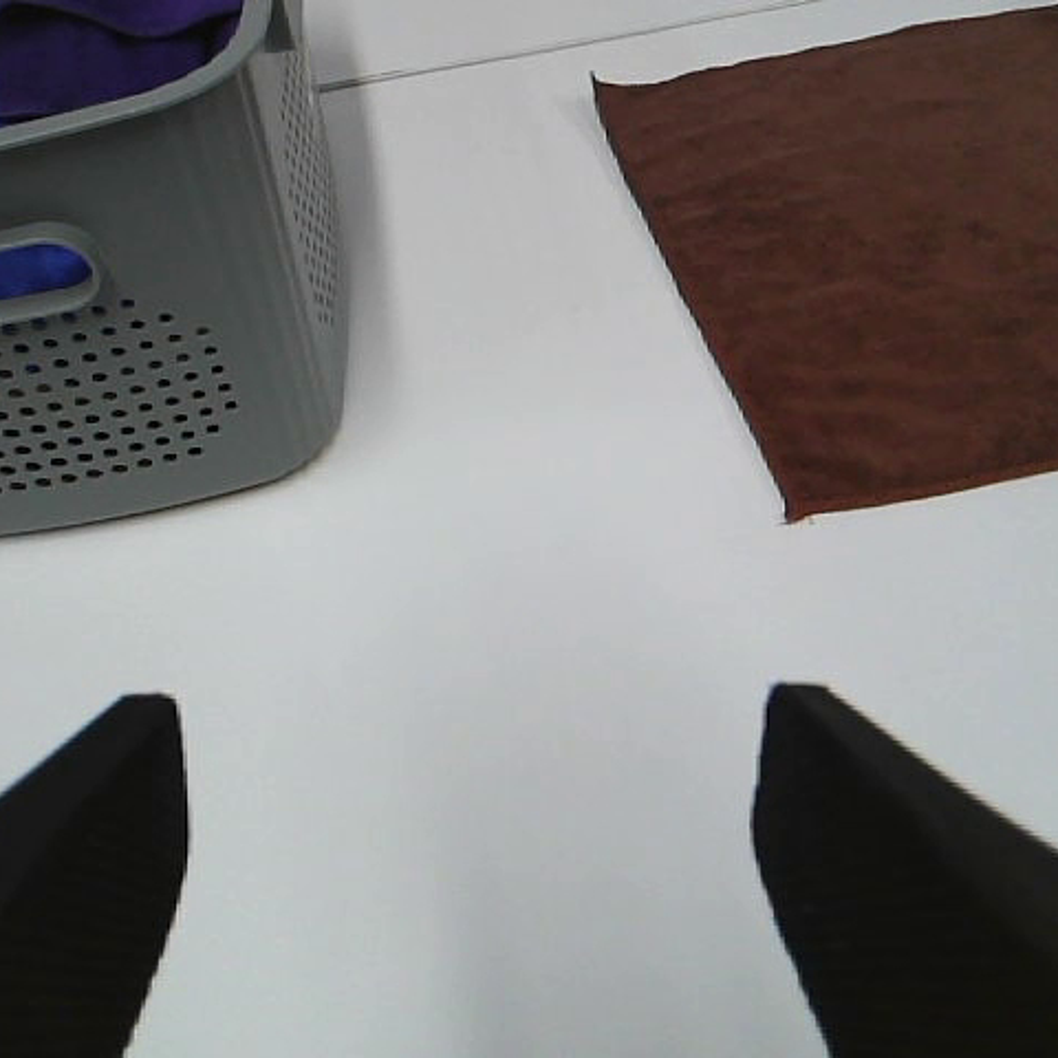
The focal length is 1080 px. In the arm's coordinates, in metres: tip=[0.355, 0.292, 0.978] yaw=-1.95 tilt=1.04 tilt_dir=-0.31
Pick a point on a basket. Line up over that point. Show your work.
Basket: pixel (76, 397)
Spot straight below the gripper: below the image
Offset right in the image ≈ -0.163 m
Offset up in the image ≈ 0.232 m
Image right, in the arm's axes = (cos(yaw), sin(yaw)) = (cos(-1.95), sin(-1.95)) = (-0.370, -0.929)
Image up, in the arm's axes = (-sin(yaw), cos(yaw)) = (0.929, -0.370)
Move = offset right * image right + offset up * image up = -0.163 * (-0.370, -0.929) + 0.232 * (0.929, -0.370) = (0.276, 0.066) m
Goal = tip + move = (0.355, 0.292) + (0.276, 0.066) = (0.631, 0.358) m
Distance to move = sqrt(0.276^2 + 0.066^2) = 0.284 m
Lined up already (within 0.02 m)? 0.284 >= 0.02, so no
